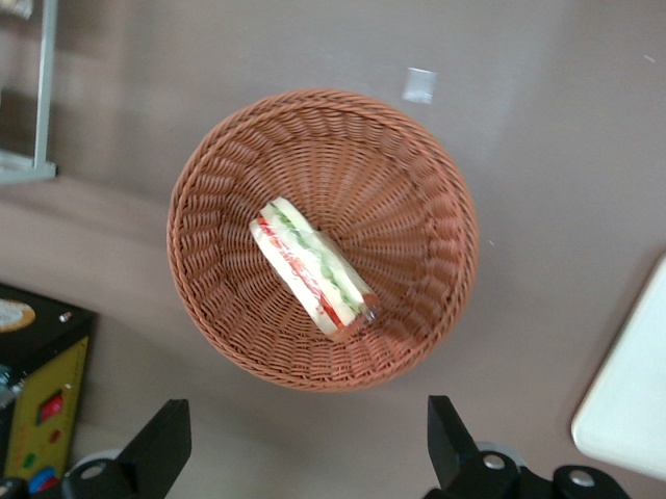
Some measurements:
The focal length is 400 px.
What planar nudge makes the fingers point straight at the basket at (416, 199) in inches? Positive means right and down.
4, -3
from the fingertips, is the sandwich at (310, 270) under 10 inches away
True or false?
True.
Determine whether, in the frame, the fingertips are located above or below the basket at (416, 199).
Below.
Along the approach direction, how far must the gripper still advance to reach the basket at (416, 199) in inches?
10
